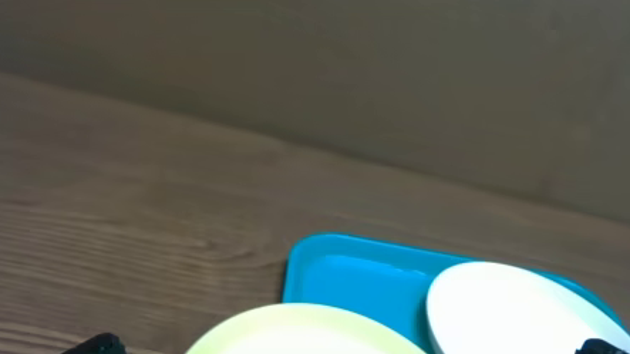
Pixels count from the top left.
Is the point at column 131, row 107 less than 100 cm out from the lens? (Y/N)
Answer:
Y
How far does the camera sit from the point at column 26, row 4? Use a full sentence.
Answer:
The point at column 26, row 4 lies at roughly 59.7 cm from the camera.
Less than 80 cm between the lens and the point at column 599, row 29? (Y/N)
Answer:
Y
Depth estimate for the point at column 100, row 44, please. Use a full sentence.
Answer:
The point at column 100, row 44 is at a depth of 60.6 cm.
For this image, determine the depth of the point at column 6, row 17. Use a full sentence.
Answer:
The point at column 6, row 17 has a depth from the camera of 60.8 cm.
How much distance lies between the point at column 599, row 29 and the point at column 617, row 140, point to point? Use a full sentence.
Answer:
The estimated distance from the point at column 617, row 140 to the point at column 599, row 29 is 15.3 cm.
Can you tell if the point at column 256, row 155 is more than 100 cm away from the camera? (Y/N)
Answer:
N
